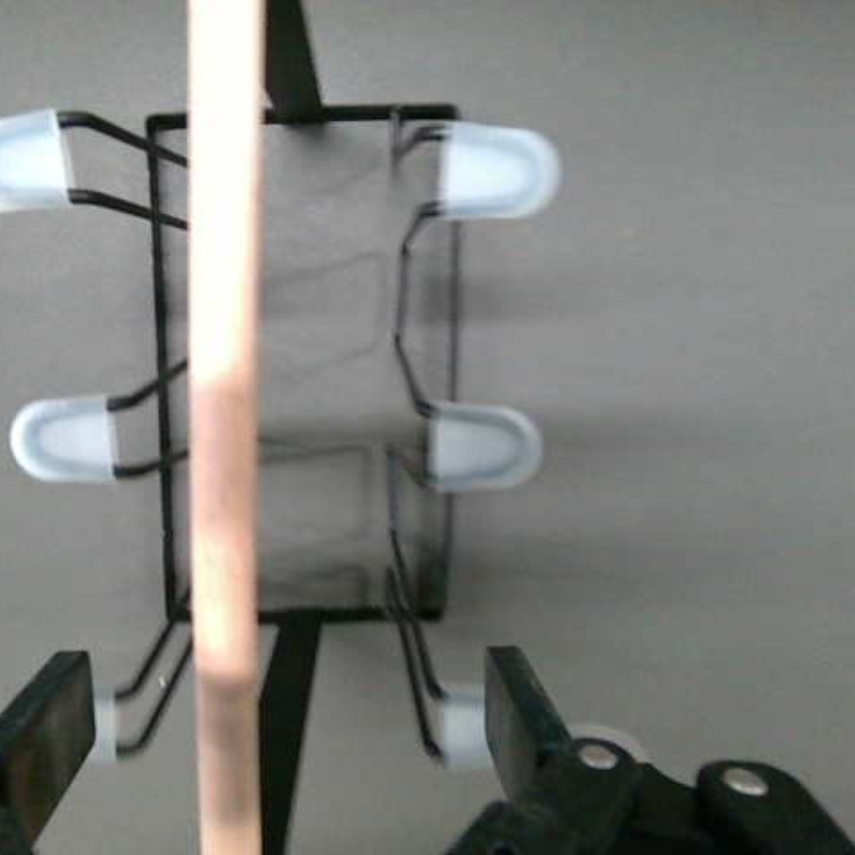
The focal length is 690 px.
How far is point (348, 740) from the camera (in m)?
0.336
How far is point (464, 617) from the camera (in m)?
0.324
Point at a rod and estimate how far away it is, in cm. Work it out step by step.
Position in the image: (228, 357)
Edge pixels: (189, 427), (255, 427)
Size in the image = 255 - 189 = 66 px
True size ≈ 1.3 cm
Distance from the camera = focal length × true size / size in the image = 690 × 1.3 / 66 = 13.6 cm
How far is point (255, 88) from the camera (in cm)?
12.4
